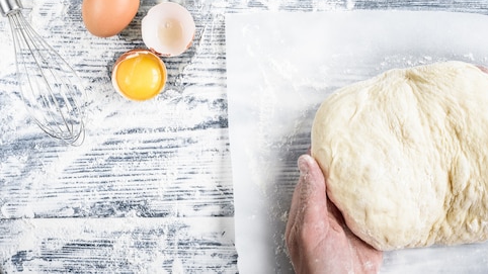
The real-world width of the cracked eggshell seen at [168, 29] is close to 5cm.
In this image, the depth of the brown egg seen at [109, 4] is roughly 81cm.
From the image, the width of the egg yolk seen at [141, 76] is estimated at 4cm.
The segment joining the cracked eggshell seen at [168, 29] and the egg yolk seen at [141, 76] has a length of 5cm.
